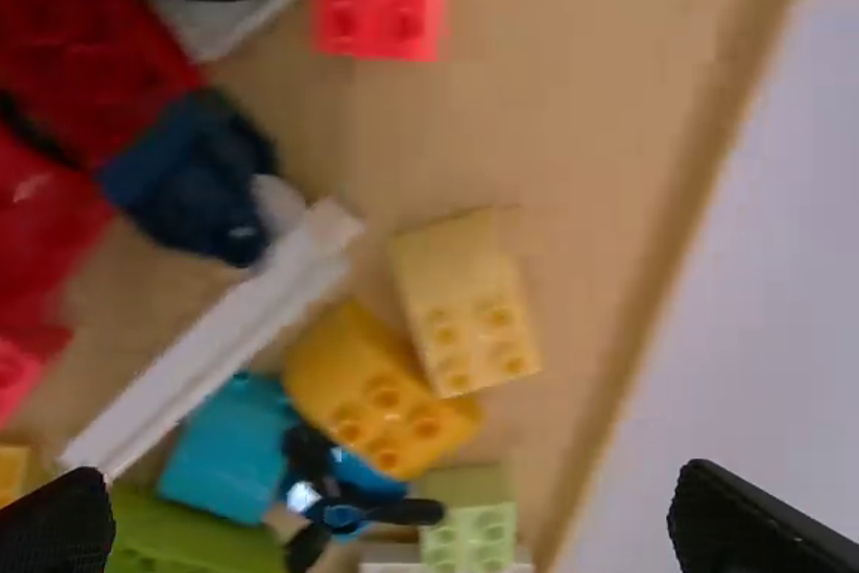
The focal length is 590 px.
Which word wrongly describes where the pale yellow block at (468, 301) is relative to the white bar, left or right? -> Left
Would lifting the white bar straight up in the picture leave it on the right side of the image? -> No
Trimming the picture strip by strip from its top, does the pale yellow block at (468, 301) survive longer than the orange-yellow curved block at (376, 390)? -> No
